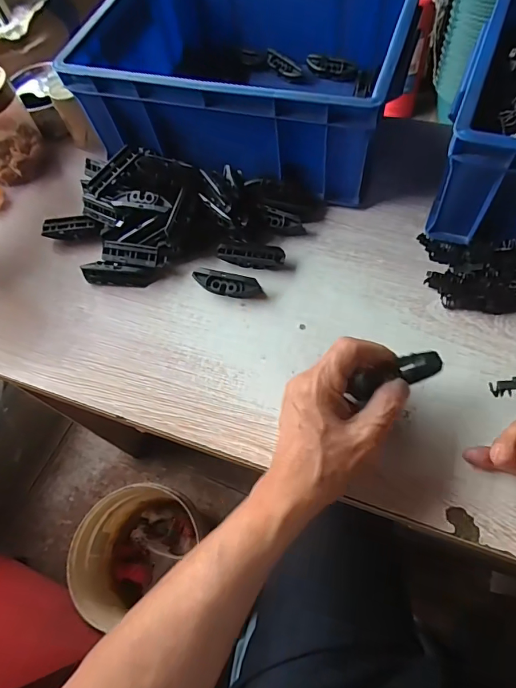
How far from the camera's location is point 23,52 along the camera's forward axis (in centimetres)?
63.9

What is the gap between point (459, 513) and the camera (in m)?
0.324

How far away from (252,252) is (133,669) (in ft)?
1.173

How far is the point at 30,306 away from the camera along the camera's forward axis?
0.477 meters

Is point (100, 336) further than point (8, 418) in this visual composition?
No

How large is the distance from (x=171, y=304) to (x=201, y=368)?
0.084m

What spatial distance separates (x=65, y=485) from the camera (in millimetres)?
1144

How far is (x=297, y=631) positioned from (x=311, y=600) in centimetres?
3.3

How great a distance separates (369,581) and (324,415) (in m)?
0.252

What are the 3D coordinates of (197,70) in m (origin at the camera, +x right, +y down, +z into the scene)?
(-0.091, -0.408, 0.629)

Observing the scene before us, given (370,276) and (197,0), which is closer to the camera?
(370,276)

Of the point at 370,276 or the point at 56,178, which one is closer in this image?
the point at 370,276

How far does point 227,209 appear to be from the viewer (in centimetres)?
43.3

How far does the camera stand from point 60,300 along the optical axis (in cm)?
46.2

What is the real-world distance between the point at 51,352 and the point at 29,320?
0.209 ft

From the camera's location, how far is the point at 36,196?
541 mm

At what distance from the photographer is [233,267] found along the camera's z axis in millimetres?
452

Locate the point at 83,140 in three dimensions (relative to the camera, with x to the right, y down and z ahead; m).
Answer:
(-0.230, -0.268, 0.556)

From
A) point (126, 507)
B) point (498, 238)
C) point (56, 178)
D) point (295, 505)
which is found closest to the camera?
point (295, 505)

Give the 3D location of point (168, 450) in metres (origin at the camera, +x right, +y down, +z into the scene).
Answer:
(-0.240, 0.286, 1.129)

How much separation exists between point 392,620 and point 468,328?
0.952 ft

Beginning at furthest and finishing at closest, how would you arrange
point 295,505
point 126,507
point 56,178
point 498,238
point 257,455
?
point 126,507 → point 56,178 → point 498,238 → point 257,455 → point 295,505

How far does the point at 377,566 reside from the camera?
43.4 centimetres
